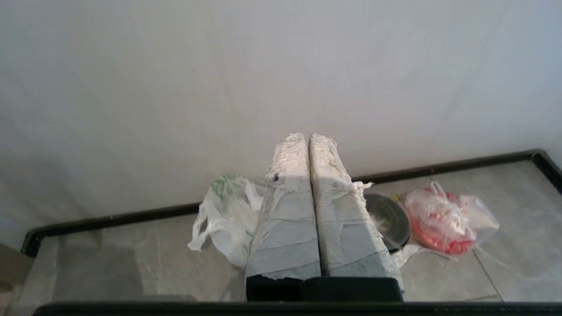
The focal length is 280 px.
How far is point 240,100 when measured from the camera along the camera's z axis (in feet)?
1.920

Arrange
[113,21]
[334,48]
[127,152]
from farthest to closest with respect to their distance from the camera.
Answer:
[127,152]
[334,48]
[113,21]

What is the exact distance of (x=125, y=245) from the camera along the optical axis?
0.814 metres

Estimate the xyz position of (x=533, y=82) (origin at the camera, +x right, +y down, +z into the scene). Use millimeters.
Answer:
(617, -188, 692)

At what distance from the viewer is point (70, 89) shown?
50.1 centimetres

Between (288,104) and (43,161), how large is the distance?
21.80 inches

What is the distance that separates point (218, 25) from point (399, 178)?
71.3 cm

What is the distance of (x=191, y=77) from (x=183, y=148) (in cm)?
19.5

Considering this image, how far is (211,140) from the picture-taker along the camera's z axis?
65.9 cm

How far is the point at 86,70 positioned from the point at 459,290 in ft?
3.039

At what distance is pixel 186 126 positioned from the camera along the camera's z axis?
2.010 feet

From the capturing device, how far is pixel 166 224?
2.798 feet

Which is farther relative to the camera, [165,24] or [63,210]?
[63,210]

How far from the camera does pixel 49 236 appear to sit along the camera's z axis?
830mm

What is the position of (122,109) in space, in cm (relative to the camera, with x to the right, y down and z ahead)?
(-31.0, -9.7, 55.0)

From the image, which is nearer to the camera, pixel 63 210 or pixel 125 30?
pixel 125 30

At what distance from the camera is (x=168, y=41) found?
467 mm

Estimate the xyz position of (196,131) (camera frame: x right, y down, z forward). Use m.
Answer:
(-0.189, -0.061, 0.629)

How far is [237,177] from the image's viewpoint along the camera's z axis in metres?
0.743

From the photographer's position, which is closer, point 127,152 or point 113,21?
point 113,21

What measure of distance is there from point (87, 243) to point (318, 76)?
80.4 centimetres

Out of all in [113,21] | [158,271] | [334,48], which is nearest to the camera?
[113,21]

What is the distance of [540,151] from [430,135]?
1.575 ft
